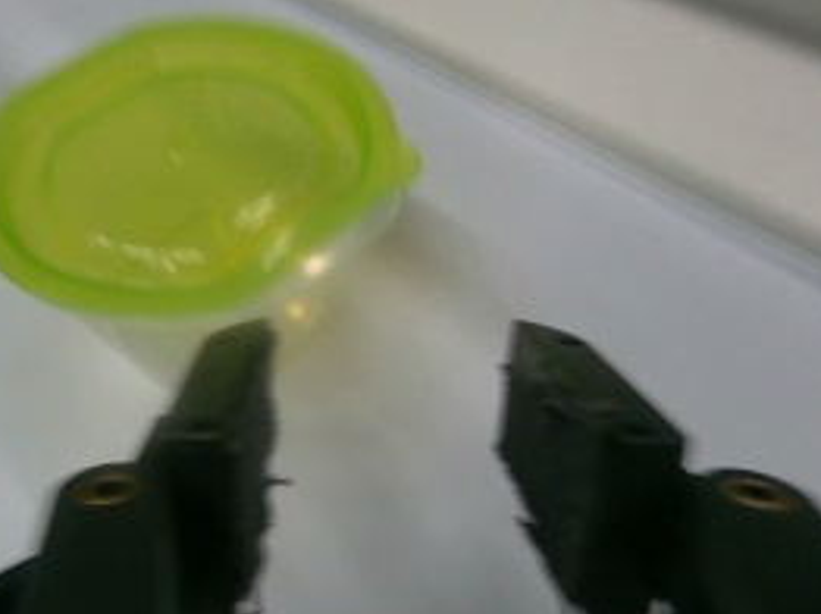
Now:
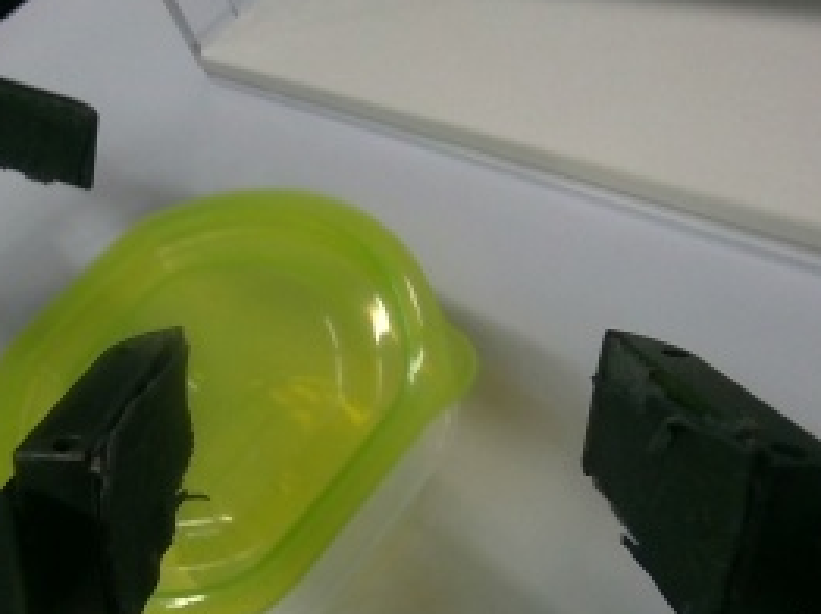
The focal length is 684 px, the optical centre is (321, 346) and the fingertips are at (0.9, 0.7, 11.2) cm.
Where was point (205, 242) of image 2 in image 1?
[205, 55]
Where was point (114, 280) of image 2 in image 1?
[114, 67]
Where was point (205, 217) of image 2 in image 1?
[207, 33]
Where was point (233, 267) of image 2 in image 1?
[225, 79]
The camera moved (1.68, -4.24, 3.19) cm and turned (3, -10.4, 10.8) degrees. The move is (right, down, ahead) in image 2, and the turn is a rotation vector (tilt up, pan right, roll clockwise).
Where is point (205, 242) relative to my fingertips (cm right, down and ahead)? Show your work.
Match in image 1: (205, 55)
Lens distortion: small
Without the rotation = (205, 55) rotated by (-3, 10.4, -10.8) degrees = (284, 116)
Disparity in y = 116 - 242 = -126 px
Pixels from centre = 116 - 346 = -230 px
Depth = (focal length * move down - pixels from centre * move ahead) / disparity = (684 * (-4.24) - (-230) * 3.19) / (-126) = (-2900.16 - (-733.7)) / (-126) = -2166.46 / (-126) = 17.2 cm
Right of the camera = (x - centre x) * depth / focal length = (205 - 321) * 17.2 / 684 = -2.9 cm
Down from the camera = (y - centre y) * depth / focal length = (242 - 346) * 17.2 / 684 = -2.6 cm
From the fingertips = (right, down, depth) - fingertips = (-2.9, -2.6, 17.2) - (0.9, 0.7, 11.2) = (-3.8, -3.3, 6.0) cm
Would the fingertips close on that exact spot? no
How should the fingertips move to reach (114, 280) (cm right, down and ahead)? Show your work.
Match in image 1: (114, 67)
Lens distortion: small
Without the rotation = (114, 67) rotated by (-3, 10.4, -10.8) degrees = (204, 148)
Disparity in y = 148 - 280 = -132 px
Pixels from centre = 148 - 346 = -198 px
Depth = (focal length * move down - pixels from centre * move ahead) / disparity = (684 * (-4.24) - (-198) * 3.19) / (-132) = (-2900.16 - (-631.62)) / (-132) = -2268.54 / (-132) = 17.2 cm
Right of the camera = (x - centre x) * depth / focal length = (114 - 321) * 17.2 / 684 = -5.2 cm
Down from the camera = (y - centre y) * depth / focal length = (280 - 346) * 17.2 / 684 = -1.7 cm
From the fingertips = (right, down, depth) - fingertips = (-5.2, -1.7, 17.2) - (0.9, 0.7, 11.2) = (-6.1, -2.4, 6.0) cm
Would the fingertips close on that exact spot? no
